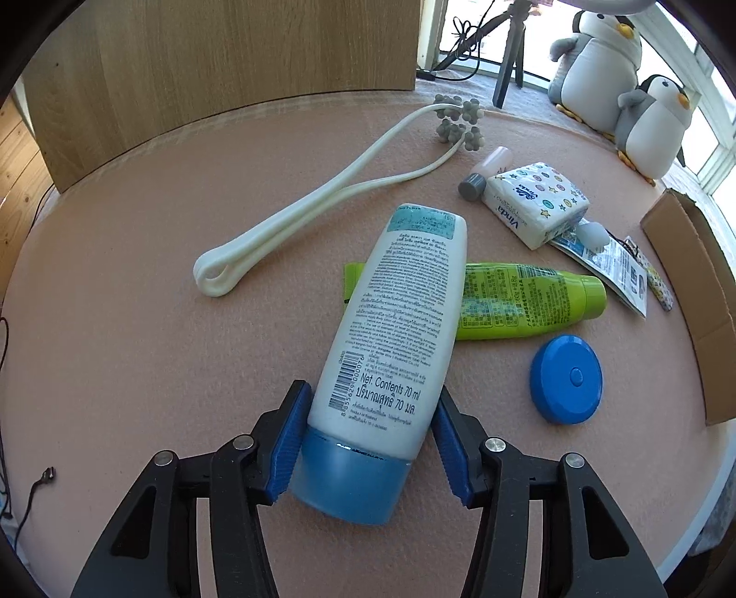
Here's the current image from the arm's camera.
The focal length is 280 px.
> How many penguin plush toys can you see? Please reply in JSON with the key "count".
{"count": 2}
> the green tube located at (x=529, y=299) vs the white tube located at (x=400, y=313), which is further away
the green tube
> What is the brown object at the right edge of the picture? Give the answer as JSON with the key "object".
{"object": "cardboard box"}
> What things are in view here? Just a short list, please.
Tubes, soap pack, round blue object, white looped tool, small bottle, packets, plush toys, cardboard box, tripod, cables, gripper
